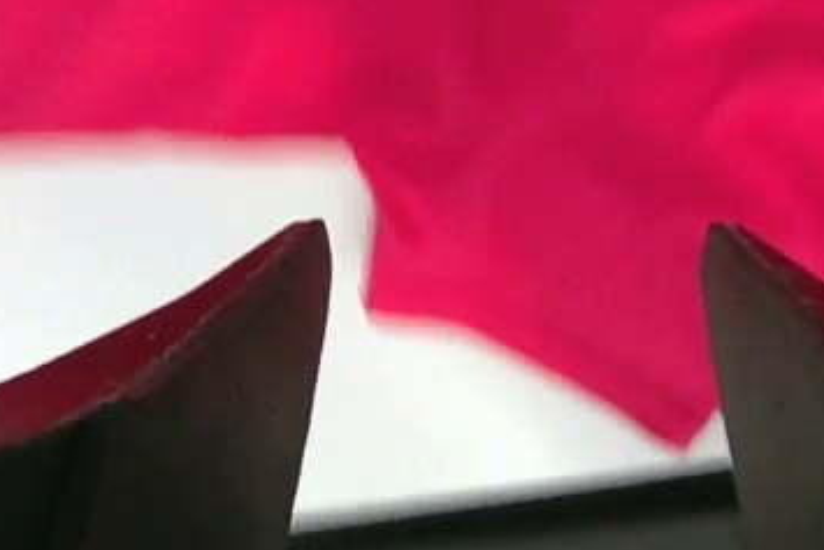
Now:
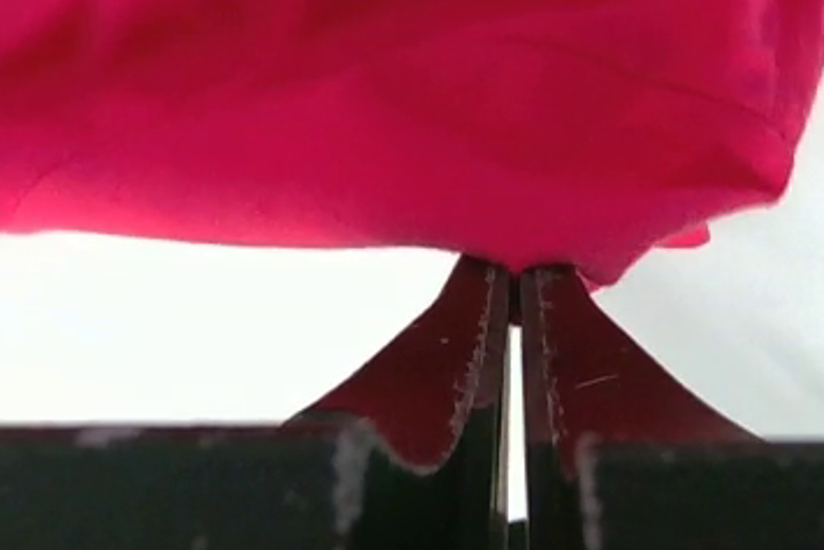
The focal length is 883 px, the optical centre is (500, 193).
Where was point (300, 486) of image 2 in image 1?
on the gripper
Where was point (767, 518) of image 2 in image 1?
on the gripper
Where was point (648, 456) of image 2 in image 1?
on the gripper
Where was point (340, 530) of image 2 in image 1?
on the gripper
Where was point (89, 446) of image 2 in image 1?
on the gripper
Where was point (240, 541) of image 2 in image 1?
on the gripper
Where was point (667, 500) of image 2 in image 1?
on the gripper
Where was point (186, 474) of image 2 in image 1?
on the gripper
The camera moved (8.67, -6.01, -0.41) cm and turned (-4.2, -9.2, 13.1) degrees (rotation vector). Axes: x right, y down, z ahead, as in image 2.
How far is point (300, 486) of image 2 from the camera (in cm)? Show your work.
Same point in image 1: it moves with the camera, so can't triangulate
Depth ≈ 3.4 cm
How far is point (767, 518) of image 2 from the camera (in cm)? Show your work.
Same point in image 1: it moves with the camera, so can't triangulate
Depth ≈ 3.3 cm
